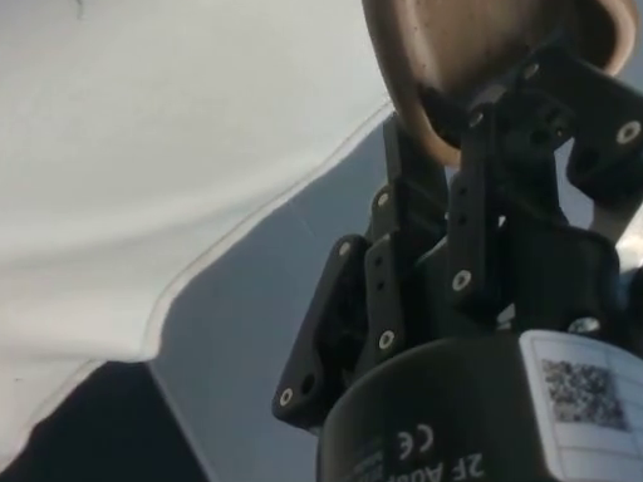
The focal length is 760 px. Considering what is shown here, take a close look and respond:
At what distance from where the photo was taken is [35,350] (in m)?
0.543

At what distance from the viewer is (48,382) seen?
609mm

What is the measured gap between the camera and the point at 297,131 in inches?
18.67

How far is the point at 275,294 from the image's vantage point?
117.8 cm

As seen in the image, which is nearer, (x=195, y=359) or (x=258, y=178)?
(x=258, y=178)

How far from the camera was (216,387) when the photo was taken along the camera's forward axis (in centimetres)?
121.6

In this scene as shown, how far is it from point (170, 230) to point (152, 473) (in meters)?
0.682

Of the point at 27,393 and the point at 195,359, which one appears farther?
the point at 195,359

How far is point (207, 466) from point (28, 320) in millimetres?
797

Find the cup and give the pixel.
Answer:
(485, 4)

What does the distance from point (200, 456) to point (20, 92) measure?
1.004 meters

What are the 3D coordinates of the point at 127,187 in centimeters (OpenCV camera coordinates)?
(-10.7, -2.9, 42.3)

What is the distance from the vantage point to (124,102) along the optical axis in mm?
359

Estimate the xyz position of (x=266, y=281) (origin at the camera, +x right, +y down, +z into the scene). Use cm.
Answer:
(-8.4, 6.3, 118.1)

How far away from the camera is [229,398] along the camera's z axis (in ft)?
3.980

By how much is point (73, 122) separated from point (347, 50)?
0.513ft

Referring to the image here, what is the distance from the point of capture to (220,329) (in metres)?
1.207

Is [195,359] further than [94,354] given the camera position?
Yes
